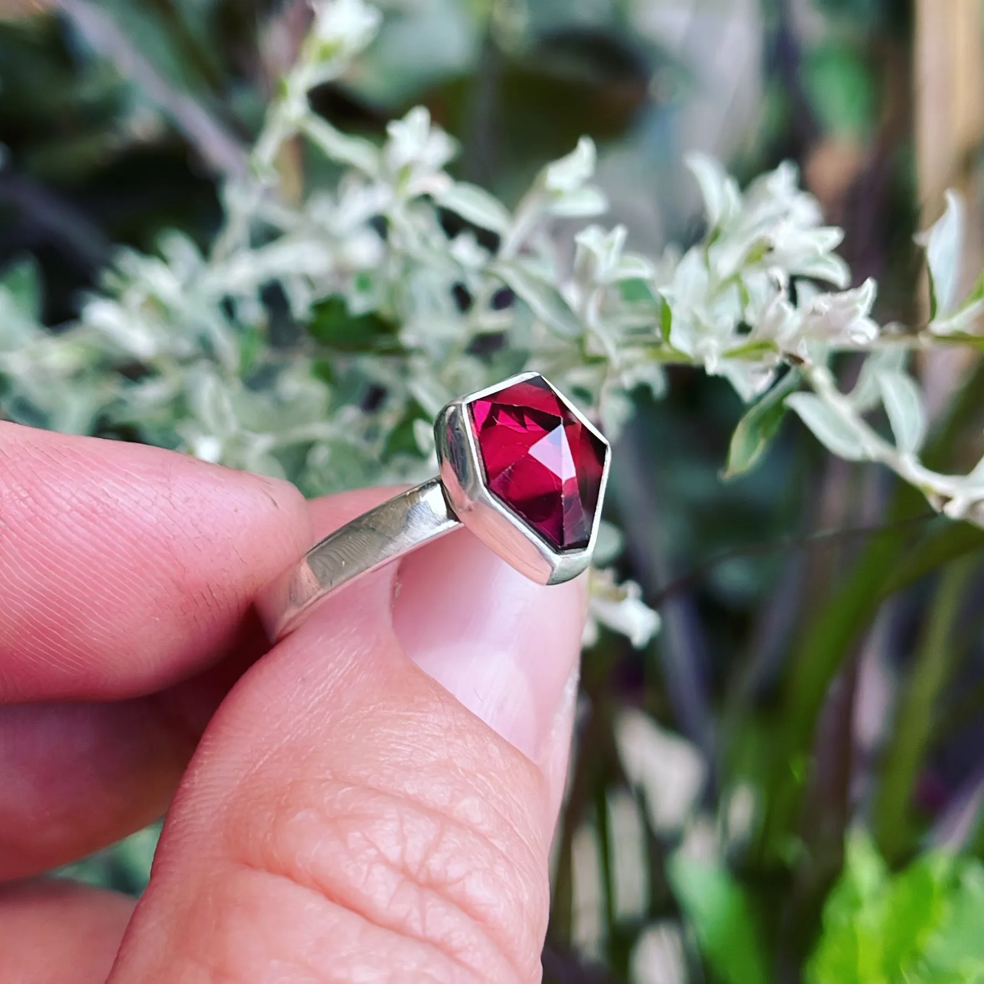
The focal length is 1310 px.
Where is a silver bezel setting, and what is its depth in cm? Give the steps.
Pixel: (495, 510)
Edge pixels: (449, 404), (562, 583)
Apparent size = sqrt((562 - 449)^2 + (583 - 404)^2) = 212 px
Real size: about 1.1 cm
Depth = focal length * real size / apparent size = 1310 * 1.1 / 212 = 6.8 cm
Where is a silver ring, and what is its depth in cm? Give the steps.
Pixel: (478, 490)
Edge pixels: (257, 605), (602, 437)
Apparent size = sqrt((602 - 257)^2 + (605 - 437)^2) = 384 px
Real size: about 2.0 cm
Depth = focal length * real size / apparent size = 1310 * 2.0 / 384 = 6.8 cm
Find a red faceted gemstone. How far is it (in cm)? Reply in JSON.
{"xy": [540, 462], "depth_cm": 6.9}
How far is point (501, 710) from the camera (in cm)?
8.0
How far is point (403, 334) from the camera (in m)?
0.085
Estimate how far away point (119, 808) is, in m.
0.094
